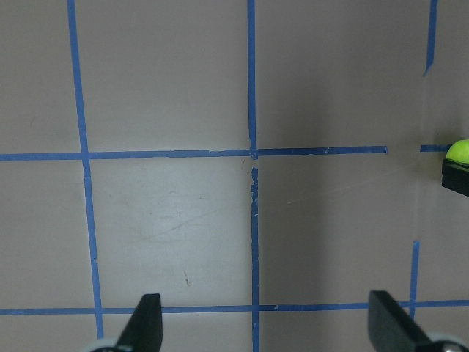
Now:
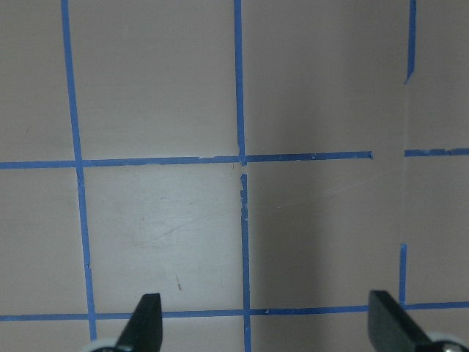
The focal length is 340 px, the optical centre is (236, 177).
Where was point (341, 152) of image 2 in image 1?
[354, 146]
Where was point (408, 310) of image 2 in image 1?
[419, 307]
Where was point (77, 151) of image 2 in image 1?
[83, 143]
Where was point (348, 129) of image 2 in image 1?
[363, 123]
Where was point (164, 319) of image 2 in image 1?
[169, 316]
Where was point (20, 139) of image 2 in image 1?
[24, 130]
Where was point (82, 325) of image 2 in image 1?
[88, 319]
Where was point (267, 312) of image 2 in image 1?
[276, 308]
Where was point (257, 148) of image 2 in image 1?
[269, 142]
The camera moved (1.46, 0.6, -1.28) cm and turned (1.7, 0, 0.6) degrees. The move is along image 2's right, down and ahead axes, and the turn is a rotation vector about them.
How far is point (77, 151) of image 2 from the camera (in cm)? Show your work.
In image 1: (83, 143)
Lens distortion: small
Without the rotation = (83, 143) rotated by (-1.7, 0, -0.6) degrees = (83, 155)
Disparity in x = 83 - 77 = 6 px, too small to triangulate
Estimated depth ≈ 49.4 cm
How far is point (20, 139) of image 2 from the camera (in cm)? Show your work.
In image 1: (24, 130)
Lens distortion: small
Without the rotation = (24, 130) rotated by (-1.7, 0, -0.6) degrees = (24, 142)
Disparity in x = 24 - 20 = 4 px, too small to triangulate
Estimated depth ≈ 49.1 cm
